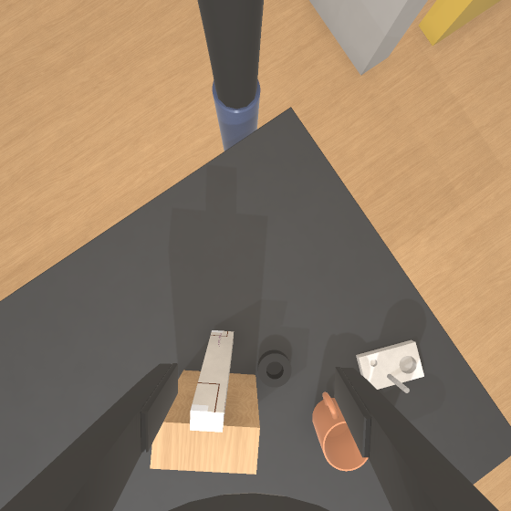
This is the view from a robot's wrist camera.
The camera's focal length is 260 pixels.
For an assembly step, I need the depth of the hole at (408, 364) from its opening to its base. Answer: About 1.2 cm
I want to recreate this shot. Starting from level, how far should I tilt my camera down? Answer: About 88°
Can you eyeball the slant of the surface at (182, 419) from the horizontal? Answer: About 88°
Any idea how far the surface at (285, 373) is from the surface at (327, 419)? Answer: About 9.8 cm
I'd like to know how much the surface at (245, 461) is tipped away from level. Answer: About 0°
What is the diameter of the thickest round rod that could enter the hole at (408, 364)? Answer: About 3.3 cm
